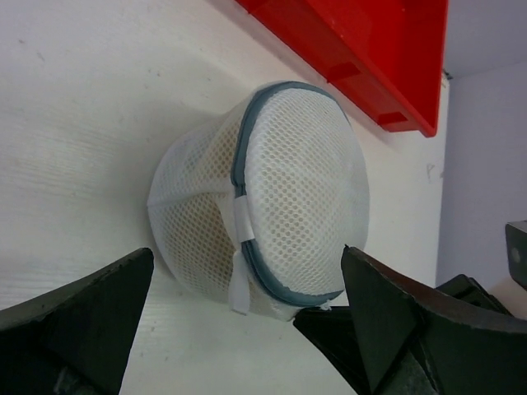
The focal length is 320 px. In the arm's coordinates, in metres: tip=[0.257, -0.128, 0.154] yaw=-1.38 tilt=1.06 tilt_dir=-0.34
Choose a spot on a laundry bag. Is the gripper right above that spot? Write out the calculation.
Laundry bag: pixel (258, 199)
Going straight down, the gripper lands at: (132, 230)
Offset right in the picture: about 0.020 m
Offset up in the picture: about 0.025 m
Picture right, in the arm's axes = (cos(yaw), sin(yaw)) = (cos(-1.38), sin(-1.38)) = (0.190, -0.982)
Picture up, in the arm's axes = (-sin(yaw), cos(yaw)) = (0.982, 0.190)
Move = offset right * picture right + offset up * picture up = 0.020 * (0.190, -0.982) + 0.025 * (0.982, 0.190) = (0.028, -0.015) m
Target = tip + move = (0.257, -0.128) + (0.028, -0.015) = (0.285, -0.143) m
Length of the move = sqrt(0.028^2 + (-0.015)^2) = 0.032 m
Lined up (within 0.02 m)? 0.032 >= 0.02, so no
